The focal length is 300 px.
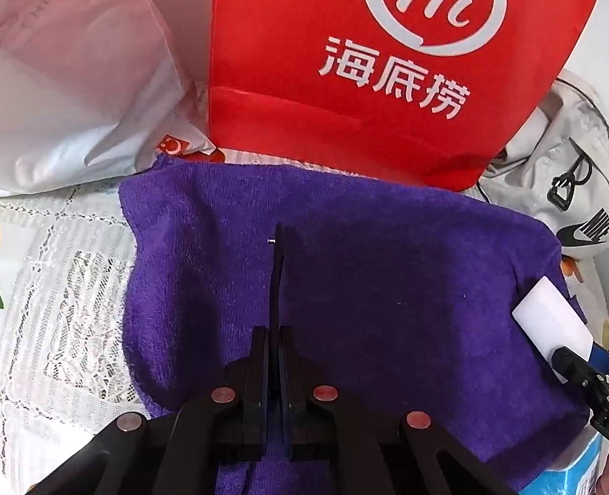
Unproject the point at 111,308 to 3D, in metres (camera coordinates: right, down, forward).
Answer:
(-0.101, 0.032, 0.132)

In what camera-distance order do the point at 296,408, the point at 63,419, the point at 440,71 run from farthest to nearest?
the point at 440,71, the point at 63,419, the point at 296,408

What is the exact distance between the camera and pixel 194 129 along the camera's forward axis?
0.651 feet

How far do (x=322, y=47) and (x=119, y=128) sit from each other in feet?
0.407

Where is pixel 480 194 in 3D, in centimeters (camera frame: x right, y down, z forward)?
(19.2, -5.9, 28.2)

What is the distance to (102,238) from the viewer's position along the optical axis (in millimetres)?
148

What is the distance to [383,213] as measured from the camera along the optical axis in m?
0.187

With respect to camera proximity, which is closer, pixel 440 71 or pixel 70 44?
pixel 70 44

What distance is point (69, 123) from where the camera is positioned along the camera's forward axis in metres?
0.110

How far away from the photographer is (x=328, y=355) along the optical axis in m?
0.151

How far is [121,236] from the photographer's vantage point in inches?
6.02

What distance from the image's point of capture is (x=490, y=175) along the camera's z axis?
26.6 cm

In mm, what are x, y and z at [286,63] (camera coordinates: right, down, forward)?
(-7, -107, 151)

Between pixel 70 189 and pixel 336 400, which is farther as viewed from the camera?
pixel 70 189

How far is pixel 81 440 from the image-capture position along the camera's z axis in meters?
0.093

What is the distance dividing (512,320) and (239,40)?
0.281 meters

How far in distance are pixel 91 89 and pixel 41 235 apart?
0.325 feet

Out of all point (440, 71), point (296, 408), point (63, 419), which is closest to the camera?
point (296, 408)

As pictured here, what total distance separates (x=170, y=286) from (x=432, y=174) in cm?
20.3

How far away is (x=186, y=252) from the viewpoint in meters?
0.129

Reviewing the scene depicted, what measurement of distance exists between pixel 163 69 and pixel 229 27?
0.050 metres

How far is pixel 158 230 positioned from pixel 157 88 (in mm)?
97

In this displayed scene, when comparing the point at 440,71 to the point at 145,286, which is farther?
the point at 440,71
